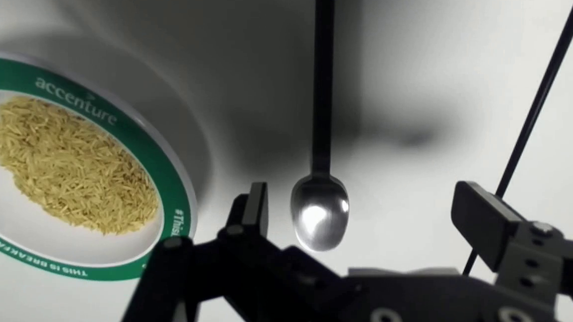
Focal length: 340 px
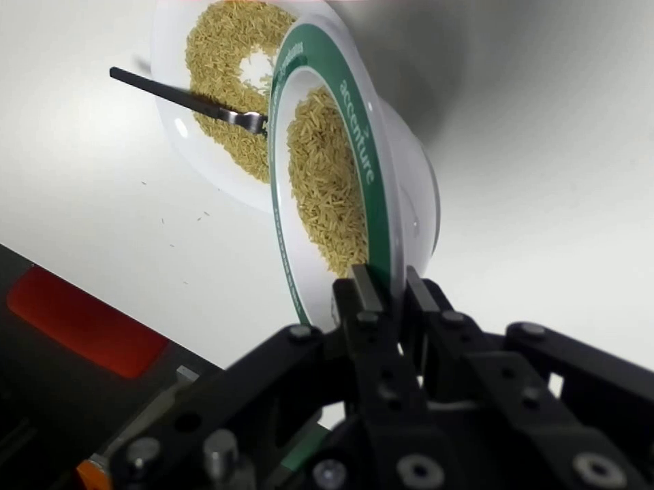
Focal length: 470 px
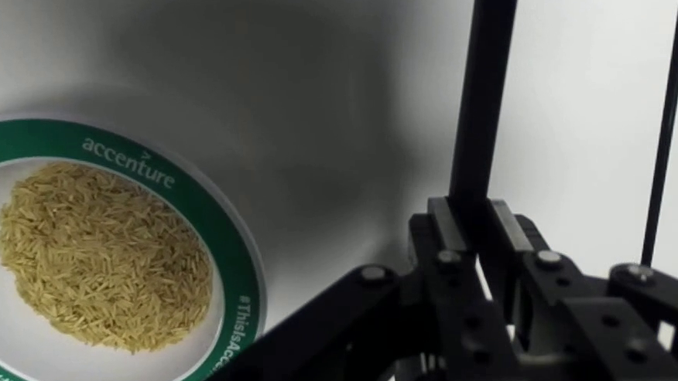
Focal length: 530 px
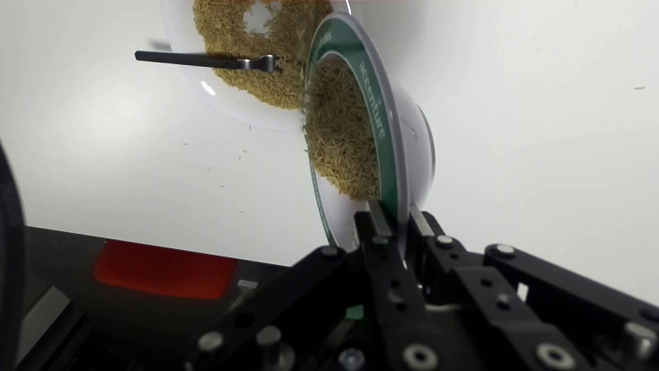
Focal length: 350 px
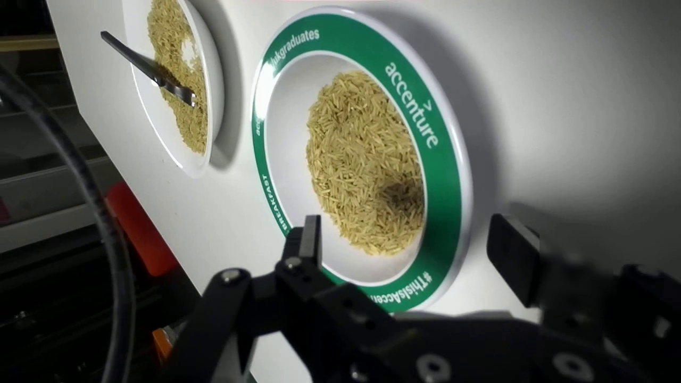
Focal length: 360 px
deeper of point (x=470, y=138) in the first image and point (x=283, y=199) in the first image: Point (x=283, y=199) in the first image
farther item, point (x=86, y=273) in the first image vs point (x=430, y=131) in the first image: Point (x=86, y=273) in the first image
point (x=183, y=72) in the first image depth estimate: 20.1 centimeters
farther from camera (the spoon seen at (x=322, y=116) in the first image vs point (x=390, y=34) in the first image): The spoon seen at (x=322, y=116) in the first image
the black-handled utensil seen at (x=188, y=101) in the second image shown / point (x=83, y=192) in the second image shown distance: 34.1 centimeters
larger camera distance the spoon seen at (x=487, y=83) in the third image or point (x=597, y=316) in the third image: The spoon seen at (x=487, y=83) in the third image
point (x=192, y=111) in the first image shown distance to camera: 21.6 centimeters
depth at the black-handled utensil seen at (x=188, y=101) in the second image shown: 43.3 centimeters
